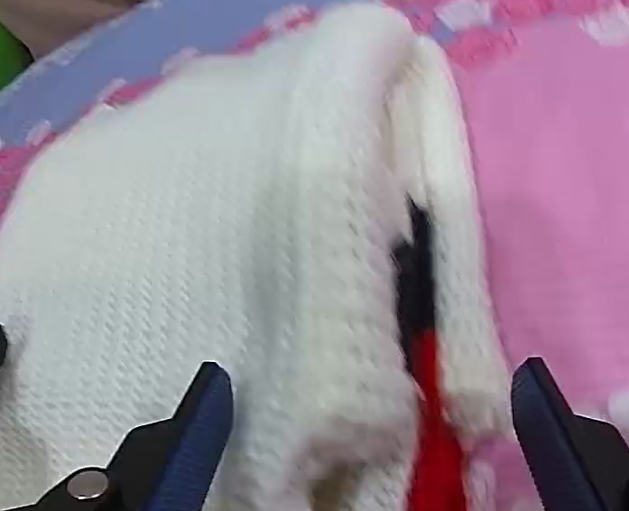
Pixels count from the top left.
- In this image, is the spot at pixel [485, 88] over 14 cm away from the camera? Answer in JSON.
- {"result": true}
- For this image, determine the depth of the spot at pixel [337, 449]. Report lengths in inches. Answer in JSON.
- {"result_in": 4.7}
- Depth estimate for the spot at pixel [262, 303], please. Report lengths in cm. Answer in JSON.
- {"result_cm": 14.5}
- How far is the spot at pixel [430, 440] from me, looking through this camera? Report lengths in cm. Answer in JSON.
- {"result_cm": 13.6}
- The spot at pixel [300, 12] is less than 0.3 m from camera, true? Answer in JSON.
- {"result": false}
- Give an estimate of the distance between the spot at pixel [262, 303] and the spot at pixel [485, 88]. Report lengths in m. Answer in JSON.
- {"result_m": 0.157}
